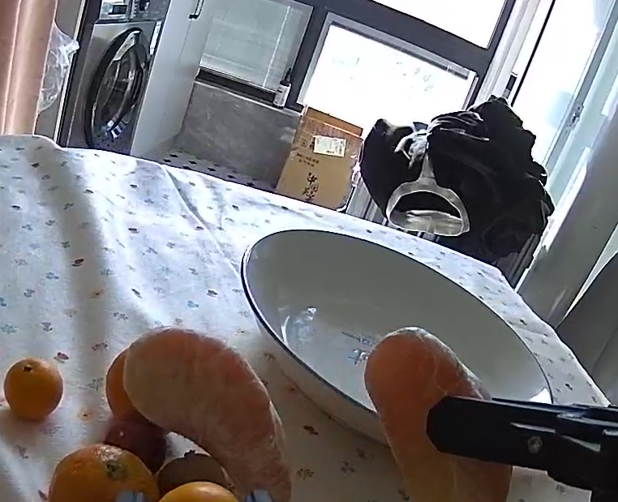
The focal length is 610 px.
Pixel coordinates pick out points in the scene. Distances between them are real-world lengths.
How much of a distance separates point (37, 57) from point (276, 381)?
1.140m

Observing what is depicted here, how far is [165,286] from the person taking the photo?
1.165 ft

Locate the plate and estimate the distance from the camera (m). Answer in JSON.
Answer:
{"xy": [316, 283], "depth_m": 0.397}

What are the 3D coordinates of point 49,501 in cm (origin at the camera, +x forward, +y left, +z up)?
(17.5, 8.5, -8.3)

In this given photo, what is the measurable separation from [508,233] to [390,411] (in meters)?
1.123

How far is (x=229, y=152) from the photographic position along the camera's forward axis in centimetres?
286.9

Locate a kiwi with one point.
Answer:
(196, 470)

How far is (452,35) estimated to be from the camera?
2654 mm

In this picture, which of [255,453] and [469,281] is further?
[469,281]

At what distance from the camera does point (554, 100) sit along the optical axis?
5.680 ft

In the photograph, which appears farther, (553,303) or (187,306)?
(553,303)

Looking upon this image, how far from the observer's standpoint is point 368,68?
9.217 feet

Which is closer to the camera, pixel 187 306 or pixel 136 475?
pixel 136 475

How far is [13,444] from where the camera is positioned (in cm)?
20.4

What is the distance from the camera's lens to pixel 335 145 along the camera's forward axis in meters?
2.547

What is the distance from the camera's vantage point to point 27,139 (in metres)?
0.486

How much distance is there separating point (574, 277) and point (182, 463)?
4.296ft

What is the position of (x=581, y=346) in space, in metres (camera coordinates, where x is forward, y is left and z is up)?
(1.256, -0.623, -0.187)

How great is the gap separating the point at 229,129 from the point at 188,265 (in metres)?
2.537
